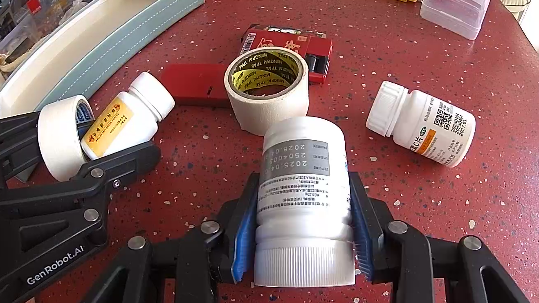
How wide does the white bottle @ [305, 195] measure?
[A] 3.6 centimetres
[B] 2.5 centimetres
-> [A] 3.6 centimetres
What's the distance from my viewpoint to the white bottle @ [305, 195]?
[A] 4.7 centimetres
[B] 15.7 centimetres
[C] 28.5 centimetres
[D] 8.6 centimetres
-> [D] 8.6 centimetres
